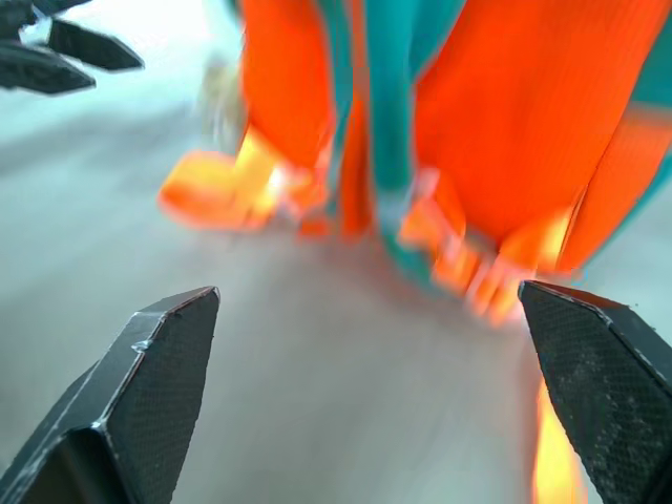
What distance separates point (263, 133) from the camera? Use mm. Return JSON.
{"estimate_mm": 245}
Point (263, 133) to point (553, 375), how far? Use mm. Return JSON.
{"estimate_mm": 204}
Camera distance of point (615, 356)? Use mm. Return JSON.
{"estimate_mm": 68}
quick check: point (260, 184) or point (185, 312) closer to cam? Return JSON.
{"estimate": "point (185, 312)"}
